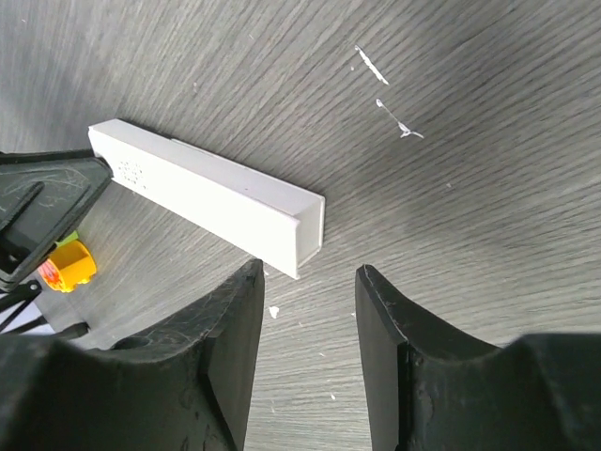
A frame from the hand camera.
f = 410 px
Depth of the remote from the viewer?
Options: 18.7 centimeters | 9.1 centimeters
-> 18.7 centimeters
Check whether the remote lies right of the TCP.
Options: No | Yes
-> No
